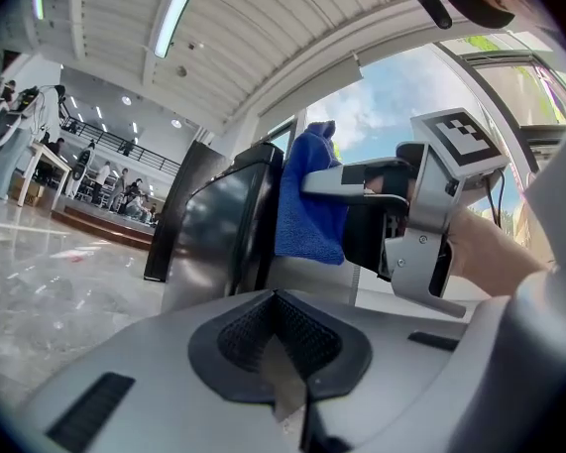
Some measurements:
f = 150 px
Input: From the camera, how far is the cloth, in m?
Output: 0.17
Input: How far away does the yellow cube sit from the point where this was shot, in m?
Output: Yellow cube not visible
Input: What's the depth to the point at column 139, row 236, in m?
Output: 1.65
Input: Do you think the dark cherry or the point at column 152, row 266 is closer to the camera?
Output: Dark cherry not visible
